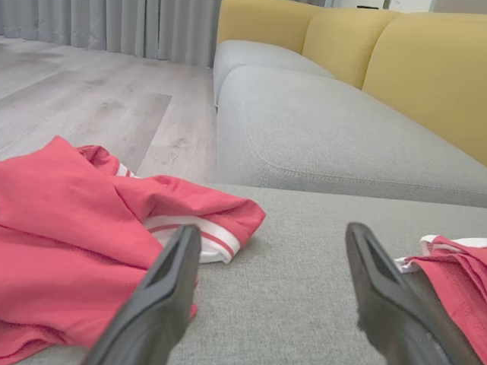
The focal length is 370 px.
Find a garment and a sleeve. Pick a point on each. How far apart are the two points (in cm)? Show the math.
Garment: at (8, 274), depth ≈ 19.2 cm
Sleeve: at (170, 203), depth ≈ 25.8 cm
Offset across the image ≈ 7.8 cm
Depth offset = 25.8 − 19.2 = 6.6 cm
Distance = √(offset across the image² + depth offset²) = √(7.8² + 6.6²) = 10.2 cm
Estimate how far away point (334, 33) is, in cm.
201.4
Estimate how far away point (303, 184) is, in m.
0.622
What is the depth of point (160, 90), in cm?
233.3
